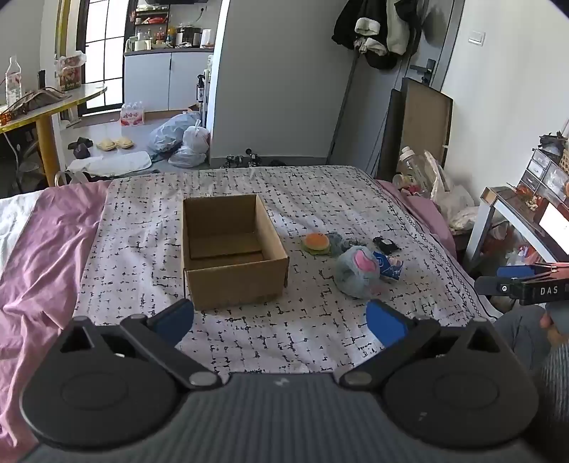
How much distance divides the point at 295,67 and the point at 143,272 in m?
1.597

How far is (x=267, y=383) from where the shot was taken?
0.054 m

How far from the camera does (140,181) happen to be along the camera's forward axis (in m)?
0.688

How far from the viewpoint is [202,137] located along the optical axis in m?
1.634

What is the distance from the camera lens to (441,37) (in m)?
0.874

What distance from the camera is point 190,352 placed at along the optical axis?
0.346 metres

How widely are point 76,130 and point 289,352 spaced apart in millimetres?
3084

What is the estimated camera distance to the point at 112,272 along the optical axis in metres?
0.442

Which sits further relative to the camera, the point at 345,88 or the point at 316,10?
the point at 345,88

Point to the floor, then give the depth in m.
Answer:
(134, 134), 2.031 m

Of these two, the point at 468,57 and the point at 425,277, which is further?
the point at 468,57

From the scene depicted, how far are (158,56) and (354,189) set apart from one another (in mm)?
2477

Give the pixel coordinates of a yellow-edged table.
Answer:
(45, 138)

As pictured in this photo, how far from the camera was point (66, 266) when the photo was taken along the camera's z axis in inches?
16.73

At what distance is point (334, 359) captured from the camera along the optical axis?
1.279 ft

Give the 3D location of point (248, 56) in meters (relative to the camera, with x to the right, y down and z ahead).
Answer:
(-0.199, -1.106, 1.334)

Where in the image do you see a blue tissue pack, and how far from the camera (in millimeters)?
(389,267), 525 millimeters

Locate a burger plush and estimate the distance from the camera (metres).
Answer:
[315, 242], 0.567 metres

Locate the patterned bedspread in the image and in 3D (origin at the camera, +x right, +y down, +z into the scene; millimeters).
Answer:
[285,342], at (7, 169, 405)

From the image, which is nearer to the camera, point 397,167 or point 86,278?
point 86,278

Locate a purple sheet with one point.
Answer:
[43, 242]

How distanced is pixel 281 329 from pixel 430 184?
0.928 meters

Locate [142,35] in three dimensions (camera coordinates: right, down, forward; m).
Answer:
(-1.507, -2.196, 1.943)
